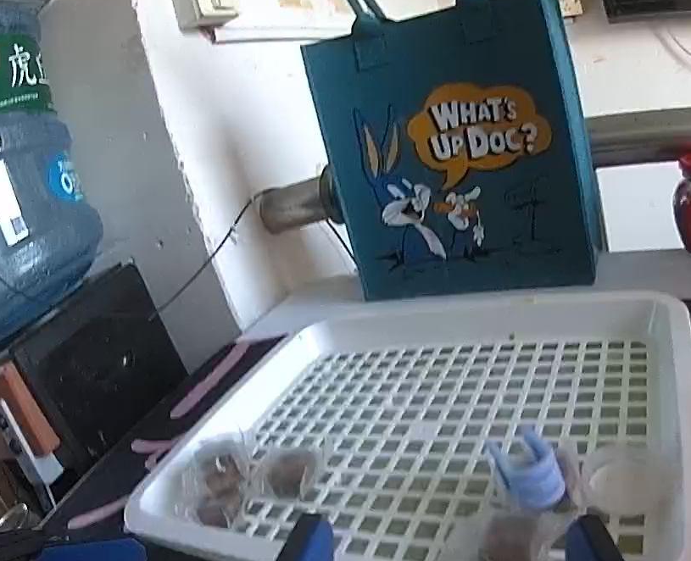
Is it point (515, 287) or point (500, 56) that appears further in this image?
point (515, 287)

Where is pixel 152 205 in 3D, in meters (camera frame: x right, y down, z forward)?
(-0.252, -0.105, 0.641)

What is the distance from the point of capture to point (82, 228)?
0.56 m

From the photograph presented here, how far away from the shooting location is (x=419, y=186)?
20.82 inches

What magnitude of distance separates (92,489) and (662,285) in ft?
1.76

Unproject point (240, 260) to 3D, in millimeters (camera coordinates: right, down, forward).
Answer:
(-137, -29, 672)

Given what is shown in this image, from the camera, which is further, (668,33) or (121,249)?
(668,33)

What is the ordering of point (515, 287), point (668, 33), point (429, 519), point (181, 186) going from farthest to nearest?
point (668, 33) → point (181, 186) → point (515, 287) → point (429, 519)

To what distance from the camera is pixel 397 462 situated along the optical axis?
0.915 ft

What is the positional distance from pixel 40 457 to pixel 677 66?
169.7 cm

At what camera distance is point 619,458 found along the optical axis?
0.709ft

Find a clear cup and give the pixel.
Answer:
(626, 482)

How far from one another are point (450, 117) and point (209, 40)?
378mm

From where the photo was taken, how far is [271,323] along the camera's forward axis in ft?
2.03

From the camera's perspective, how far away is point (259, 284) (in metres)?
0.70

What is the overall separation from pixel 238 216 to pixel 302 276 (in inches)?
5.86

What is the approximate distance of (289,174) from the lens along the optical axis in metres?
0.78

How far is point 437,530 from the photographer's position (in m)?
0.22
